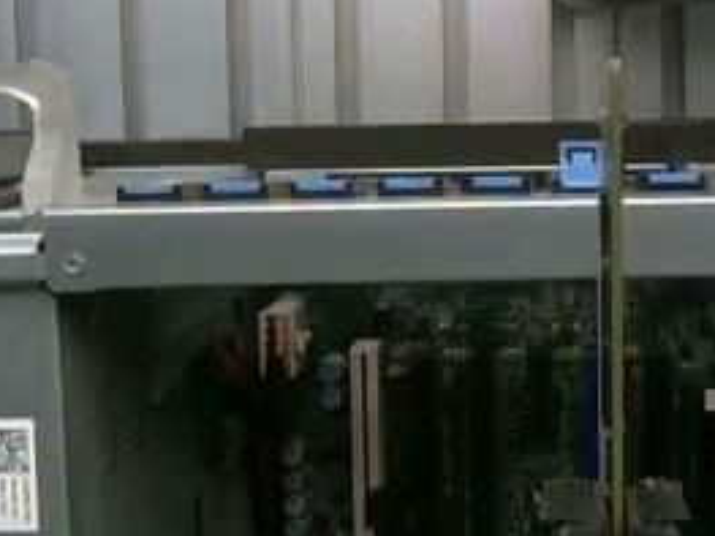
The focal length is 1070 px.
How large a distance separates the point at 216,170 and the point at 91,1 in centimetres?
7.9

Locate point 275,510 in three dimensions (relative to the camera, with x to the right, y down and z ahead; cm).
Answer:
(-2.7, 8.6, 40.0)

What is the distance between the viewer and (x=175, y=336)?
0.325 meters

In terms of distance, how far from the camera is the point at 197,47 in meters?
0.402

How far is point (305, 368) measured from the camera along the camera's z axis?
39.4cm

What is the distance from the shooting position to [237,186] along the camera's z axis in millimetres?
256

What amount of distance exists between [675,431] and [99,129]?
0.236 meters

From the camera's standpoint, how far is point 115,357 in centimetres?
28.3

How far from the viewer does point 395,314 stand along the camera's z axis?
0.388 meters

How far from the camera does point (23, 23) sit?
411 mm

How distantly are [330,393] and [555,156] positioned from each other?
0.377 ft

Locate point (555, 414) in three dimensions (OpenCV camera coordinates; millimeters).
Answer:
(71, 52, 382)

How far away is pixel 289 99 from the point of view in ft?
1.306

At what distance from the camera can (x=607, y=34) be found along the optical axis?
37.6 cm

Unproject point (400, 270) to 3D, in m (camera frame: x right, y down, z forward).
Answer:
(0.010, 0.000, 0.230)
